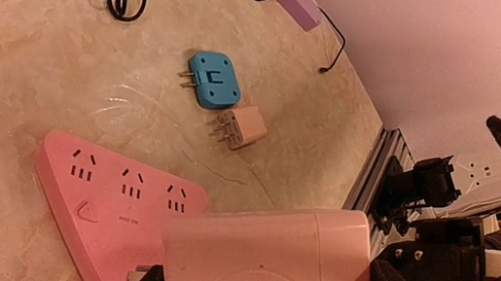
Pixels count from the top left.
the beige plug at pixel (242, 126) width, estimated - 4.8 centimeters
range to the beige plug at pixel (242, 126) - 37.0 centimeters
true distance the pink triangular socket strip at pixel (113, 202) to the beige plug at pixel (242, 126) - 17.5 centimeters
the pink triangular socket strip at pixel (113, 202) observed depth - 22.6 centimeters
